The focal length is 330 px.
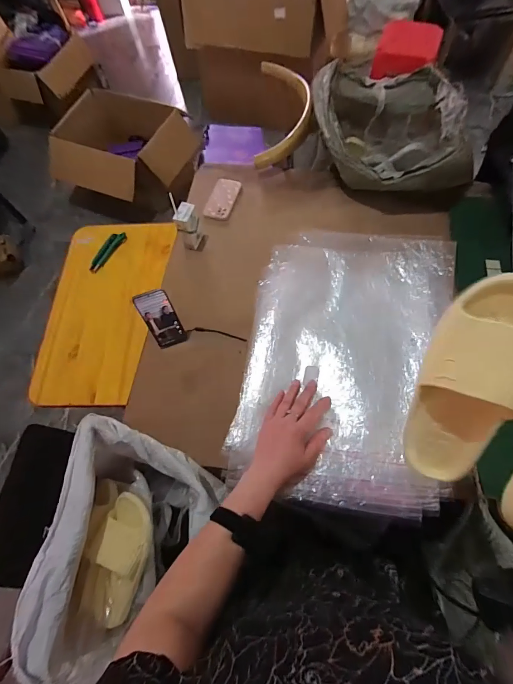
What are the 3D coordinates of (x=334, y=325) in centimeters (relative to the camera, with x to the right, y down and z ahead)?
(14.3, -2.7, 59.0)

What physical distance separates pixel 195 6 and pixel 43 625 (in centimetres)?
265.2

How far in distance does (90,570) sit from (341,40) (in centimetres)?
289.8

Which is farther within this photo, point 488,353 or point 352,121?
point 352,121

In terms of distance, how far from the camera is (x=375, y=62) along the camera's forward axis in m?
1.900

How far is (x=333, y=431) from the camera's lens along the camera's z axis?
0.508 m

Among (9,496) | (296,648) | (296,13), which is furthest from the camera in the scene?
(296,13)

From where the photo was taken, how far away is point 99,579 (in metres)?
0.632

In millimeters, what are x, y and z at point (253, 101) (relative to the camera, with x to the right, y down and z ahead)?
(-10, -1666, 2464)

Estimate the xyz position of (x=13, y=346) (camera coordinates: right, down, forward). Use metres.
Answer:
(-1.347, 0.037, 1.942)

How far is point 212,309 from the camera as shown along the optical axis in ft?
3.025

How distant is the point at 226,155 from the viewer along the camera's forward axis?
4.684 feet

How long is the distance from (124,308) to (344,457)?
77.4 cm

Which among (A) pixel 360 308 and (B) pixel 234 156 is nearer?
(A) pixel 360 308

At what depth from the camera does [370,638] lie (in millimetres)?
228

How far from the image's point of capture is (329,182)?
45.53 inches

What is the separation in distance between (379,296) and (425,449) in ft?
1.000

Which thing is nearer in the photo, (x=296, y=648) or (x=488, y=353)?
(x=296, y=648)

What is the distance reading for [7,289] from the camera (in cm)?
190.1

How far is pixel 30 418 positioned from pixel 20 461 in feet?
1.846

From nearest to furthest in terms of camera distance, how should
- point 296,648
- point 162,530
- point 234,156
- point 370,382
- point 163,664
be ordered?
point 296,648, point 163,664, point 370,382, point 162,530, point 234,156

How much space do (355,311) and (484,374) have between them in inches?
11.90

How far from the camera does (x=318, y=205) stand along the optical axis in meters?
1.121
